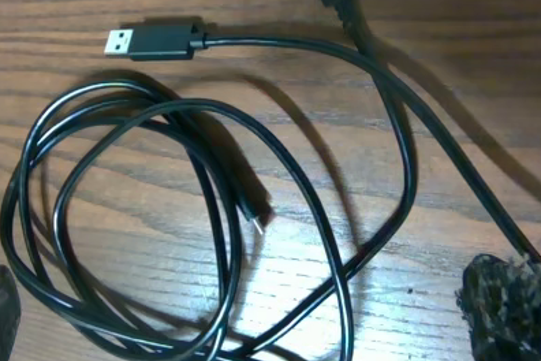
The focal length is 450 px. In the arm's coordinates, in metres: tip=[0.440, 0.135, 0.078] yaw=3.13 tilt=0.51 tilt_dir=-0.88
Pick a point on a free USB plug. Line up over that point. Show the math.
Free USB plug: pixel (149, 40)
Going straight down, the gripper lands at: (304, 229)
Gap right in the image ≈ -0.060 m
Gap up in the image ≈ 0.075 m
Image right, in the arm's axes = (cos(yaw), sin(yaw)) = (cos(3.13), sin(3.13)) = (-1.000, 0.012)
Image up, in the arm's axes = (-sin(yaw), cos(yaw)) = (-0.012, -1.000)
Move = gap right × image right + gap up × image up = -0.060 × (-1.000, 0.012) + 0.075 × (-0.012, -1.000) = (0.059, -0.076) m
Goal = tip + move = (0.440, 0.135) + (0.059, -0.076) = (0.499, 0.059) m
Distance to move = √(0.059² + (-0.076)²) = 0.096 m
Lined up to begin with (within 0.02 m)? 0.096 ≥ 0.02, so no
